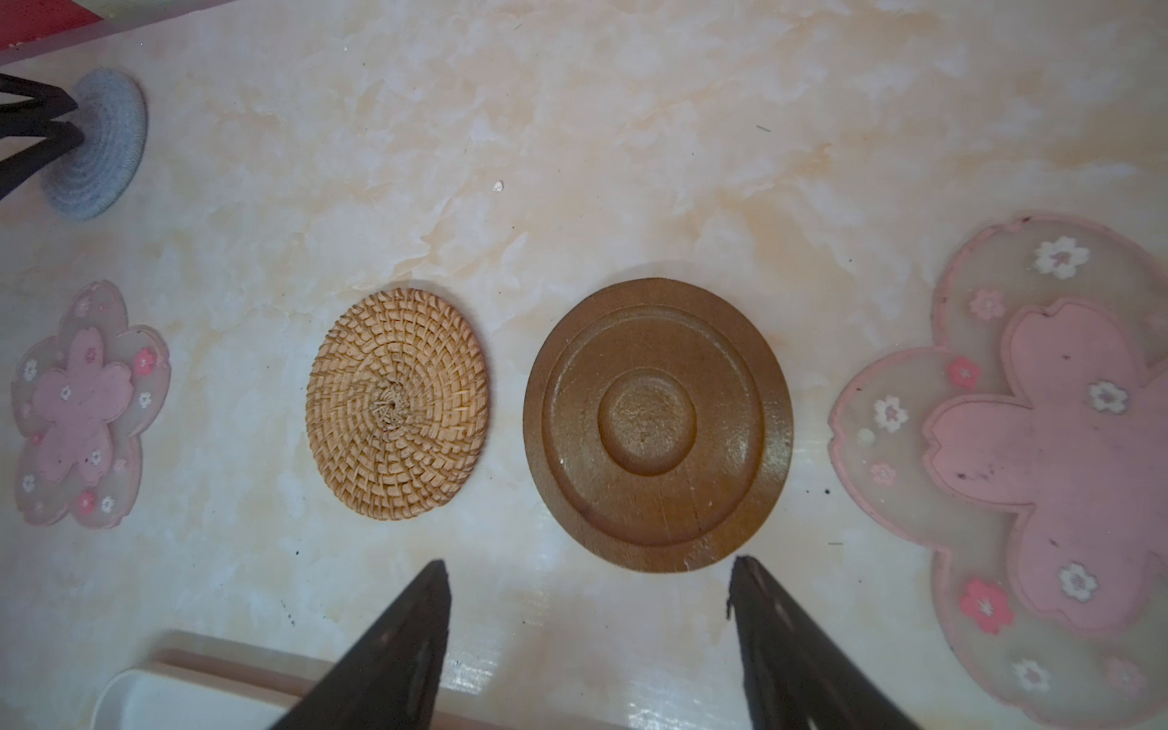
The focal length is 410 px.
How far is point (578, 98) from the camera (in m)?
0.203
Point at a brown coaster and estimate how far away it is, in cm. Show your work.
Location: (659, 429)
Endpoints: (524, 425), (792, 425)
Size in the image = 792 - 524 = 268 px
Actual size ≈ 10.7 cm
Distance from the camera = focal length * actual size / size in the image = 410 * 10.7 / 268 = 16.4 cm
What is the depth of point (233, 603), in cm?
22.3
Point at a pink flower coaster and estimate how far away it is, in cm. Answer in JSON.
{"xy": [999, 452], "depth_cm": 14.2}
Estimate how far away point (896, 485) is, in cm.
15.0
